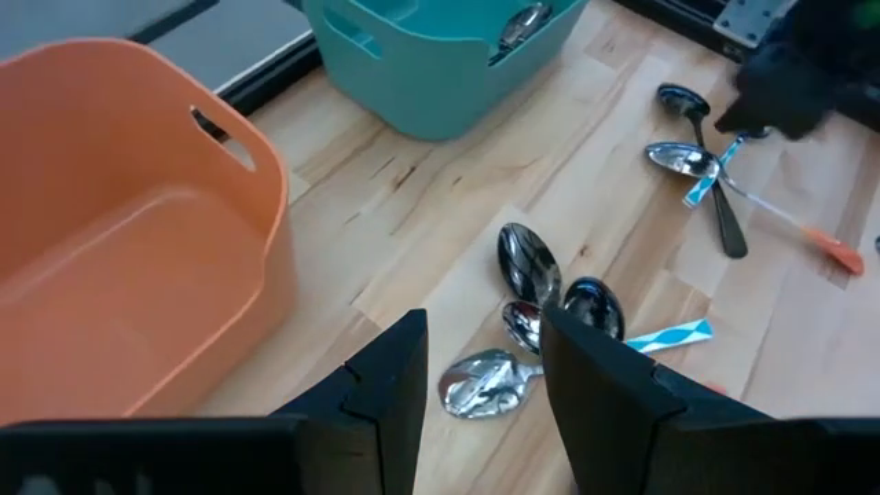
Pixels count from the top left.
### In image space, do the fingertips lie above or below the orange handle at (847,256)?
below

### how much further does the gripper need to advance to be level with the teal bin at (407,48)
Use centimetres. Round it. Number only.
23

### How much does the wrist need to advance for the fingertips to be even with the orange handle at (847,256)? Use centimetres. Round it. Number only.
25

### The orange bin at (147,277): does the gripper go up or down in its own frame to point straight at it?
down

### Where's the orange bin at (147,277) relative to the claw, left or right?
left

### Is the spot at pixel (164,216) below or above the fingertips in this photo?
above

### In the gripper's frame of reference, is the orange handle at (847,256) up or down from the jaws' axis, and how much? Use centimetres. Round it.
down 7

